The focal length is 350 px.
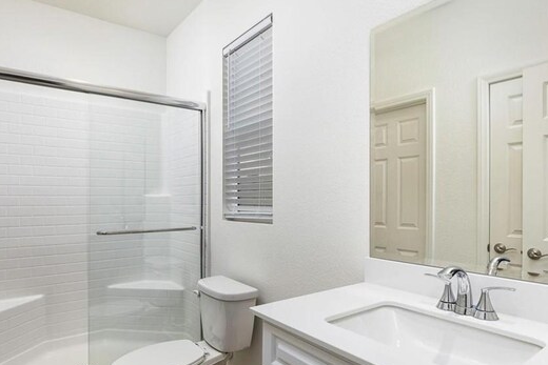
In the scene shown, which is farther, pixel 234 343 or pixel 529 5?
pixel 234 343

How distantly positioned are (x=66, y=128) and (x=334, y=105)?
7.32ft

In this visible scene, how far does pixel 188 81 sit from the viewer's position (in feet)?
9.19

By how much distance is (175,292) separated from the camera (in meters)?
2.28

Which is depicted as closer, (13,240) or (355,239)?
(355,239)

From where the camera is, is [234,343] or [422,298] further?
[234,343]

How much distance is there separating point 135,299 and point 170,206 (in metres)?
0.63

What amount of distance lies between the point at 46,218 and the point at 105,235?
812 millimetres

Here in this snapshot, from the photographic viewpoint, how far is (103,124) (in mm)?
2173

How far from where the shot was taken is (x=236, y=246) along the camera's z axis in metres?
2.13

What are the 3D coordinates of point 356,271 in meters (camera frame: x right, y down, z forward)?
(0.33, 0.36, 1.39)

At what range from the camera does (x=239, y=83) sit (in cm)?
221

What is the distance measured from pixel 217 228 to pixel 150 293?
60 cm

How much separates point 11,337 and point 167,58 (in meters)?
2.51

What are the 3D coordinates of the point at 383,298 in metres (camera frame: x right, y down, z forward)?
(0.36, 0.38, 1.13)

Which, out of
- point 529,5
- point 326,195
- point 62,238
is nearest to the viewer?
point 529,5

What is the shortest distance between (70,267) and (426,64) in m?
2.74

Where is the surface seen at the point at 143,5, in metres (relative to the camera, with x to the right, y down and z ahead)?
(-0.99, -1.34, 2.68)

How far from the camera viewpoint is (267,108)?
77.6 inches

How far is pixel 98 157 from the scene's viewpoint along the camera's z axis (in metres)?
2.16

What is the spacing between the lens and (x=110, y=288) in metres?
2.10

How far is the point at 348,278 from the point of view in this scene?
1.42 m

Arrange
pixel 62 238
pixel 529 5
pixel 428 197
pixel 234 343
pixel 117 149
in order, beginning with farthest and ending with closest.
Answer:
pixel 62 238
pixel 117 149
pixel 234 343
pixel 428 197
pixel 529 5
